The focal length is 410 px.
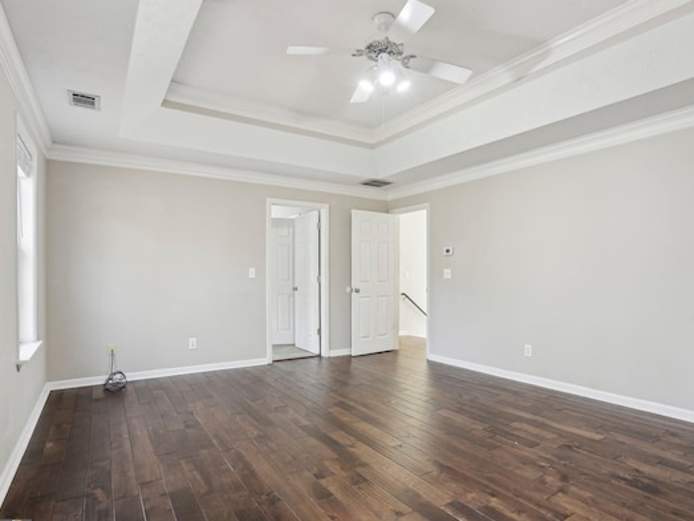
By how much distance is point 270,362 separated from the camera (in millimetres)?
5495

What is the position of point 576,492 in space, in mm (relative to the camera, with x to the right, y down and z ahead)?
(1282, 1291, 2207)

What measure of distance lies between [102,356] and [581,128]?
533 cm

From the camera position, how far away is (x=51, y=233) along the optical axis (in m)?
4.43

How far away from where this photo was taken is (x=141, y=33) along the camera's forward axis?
8.15ft

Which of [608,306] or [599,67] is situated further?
[608,306]

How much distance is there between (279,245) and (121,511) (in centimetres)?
480

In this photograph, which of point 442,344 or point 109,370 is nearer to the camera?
point 109,370

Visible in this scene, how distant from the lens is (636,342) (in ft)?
11.5

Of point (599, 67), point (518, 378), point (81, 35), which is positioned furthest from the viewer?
point (518, 378)

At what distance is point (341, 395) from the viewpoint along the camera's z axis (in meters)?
4.09

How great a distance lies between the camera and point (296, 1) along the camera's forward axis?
8.91ft

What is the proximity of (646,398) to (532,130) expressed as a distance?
2552 millimetres

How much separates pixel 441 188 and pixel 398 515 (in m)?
4.29

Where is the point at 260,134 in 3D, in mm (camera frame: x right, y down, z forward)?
(-957, -1406, 4697)

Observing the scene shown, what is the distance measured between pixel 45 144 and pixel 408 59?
12.0 feet

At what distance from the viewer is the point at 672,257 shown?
129 inches

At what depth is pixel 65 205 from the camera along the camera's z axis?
4.50 meters

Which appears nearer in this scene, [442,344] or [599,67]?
[599,67]

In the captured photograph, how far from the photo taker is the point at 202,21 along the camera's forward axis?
117 inches

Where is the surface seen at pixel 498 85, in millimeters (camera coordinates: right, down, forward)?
(1361, -1563, 3622)

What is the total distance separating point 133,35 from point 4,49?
0.69 m

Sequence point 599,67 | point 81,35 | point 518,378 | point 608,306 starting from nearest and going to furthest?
1. point 81,35
2. point 599,67
3. point 608,306
4. point 518,378
